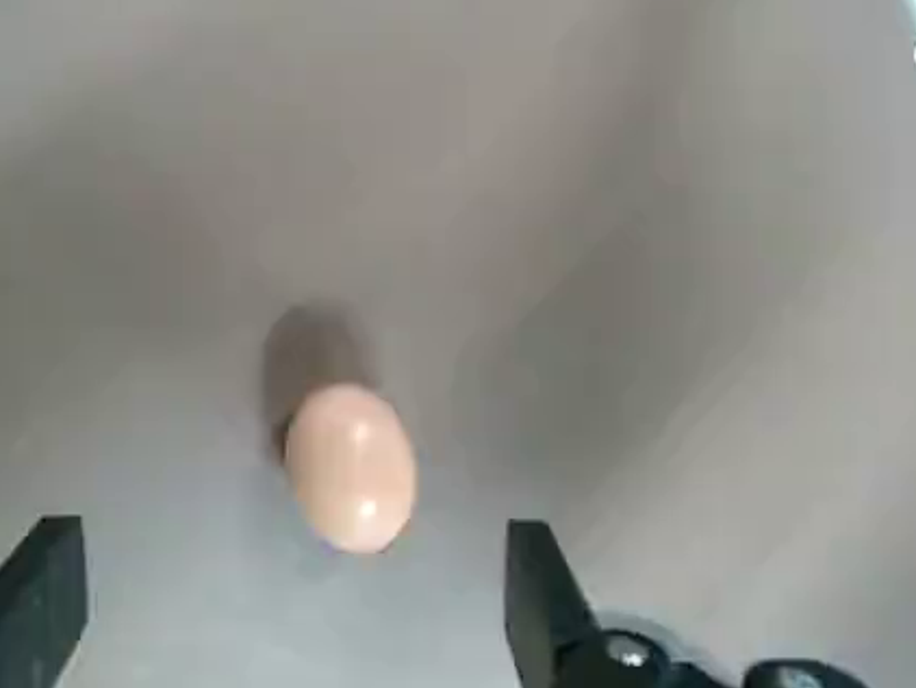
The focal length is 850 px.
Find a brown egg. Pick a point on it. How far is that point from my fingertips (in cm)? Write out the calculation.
Where the fingertips would meet: pixel (300, 543), depth ~ 15.6 cm
Brown egg: pixel (348, 454), depth ~ 26.1 cm
Forward = object depth - fingertip depth = 26.1 - 15.6 = 10.5 cm
Right of the fingertips ~ 0.9 cm
Down from the fingertips ~ 0.6 cm
Straight-line distance = sqrt(forward**2 + right**2 + down**2) = sqrt(10.5**2 + 0.9**2 + 0.6**2) = 10.6 cm
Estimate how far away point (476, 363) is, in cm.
33.3
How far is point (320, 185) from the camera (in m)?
0.29
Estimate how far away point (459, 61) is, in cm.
30.7
